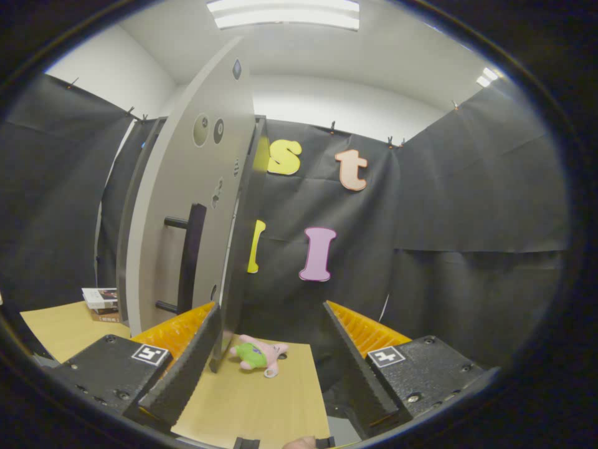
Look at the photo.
[INFO] closer one (point <355, 255>, point <316, 104>): Point <355, 255>.
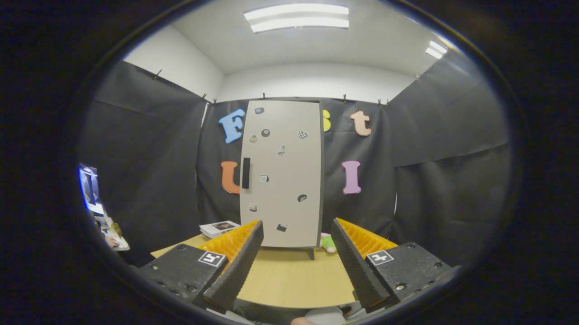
[INFO] closer one (point <313, 94>, point <339, 150>): Point <339, 150>.
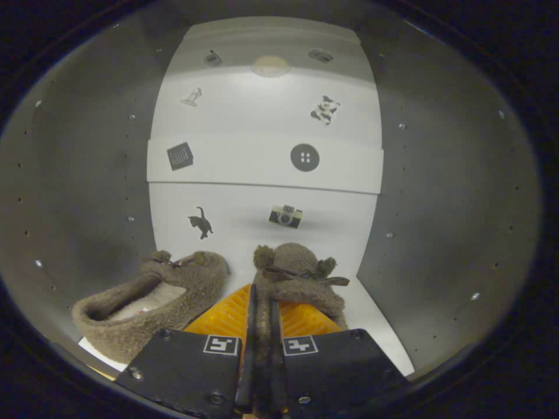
[INFO] closer one (point <144, 208>, point <113, 160>): Point <113, 160>.
